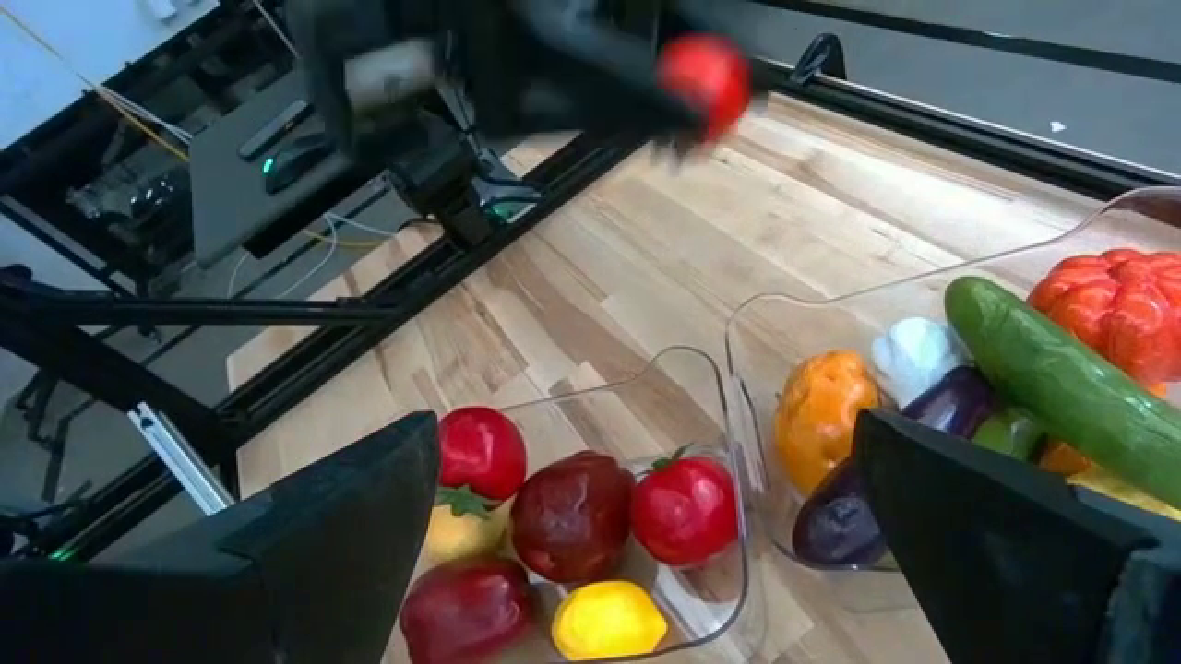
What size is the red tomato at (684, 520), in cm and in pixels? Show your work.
Physical span ≈ 6.1 cm
Endpoints: (684, 458), (684, 565)
Span in the image = 565 - 458 = 107 px
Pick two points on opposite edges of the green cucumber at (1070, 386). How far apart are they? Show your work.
Physical span ≈ 4.1 cm
Endpoints: (1043, 426), (1095, 352)
Span in the image = √((1095 - 1043)² + (426 - 352)²) = 90 px
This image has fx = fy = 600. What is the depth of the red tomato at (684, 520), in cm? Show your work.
Distance from the camera = focal length · physical span / span in the image = 600 · 6.1 / 107 = 34.2 cm
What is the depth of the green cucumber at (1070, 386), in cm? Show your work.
Distance from the camera = focal length · physical span / span in the image = 600 · 4.1 / 90 = 27.3 cm
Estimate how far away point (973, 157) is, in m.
0.507
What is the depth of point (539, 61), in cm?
18.8
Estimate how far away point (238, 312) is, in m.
0.591
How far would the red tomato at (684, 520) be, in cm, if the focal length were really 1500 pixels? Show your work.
Distance from the camera = focal length · physical span / span in the image = 1500 · 6.1 / 107 = 85.5 cm
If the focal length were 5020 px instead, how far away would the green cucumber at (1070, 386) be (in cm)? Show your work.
Distance from the camera = focal length · physical span / span in the image = 5020 · 4.1 / 90 = 228.7 cm
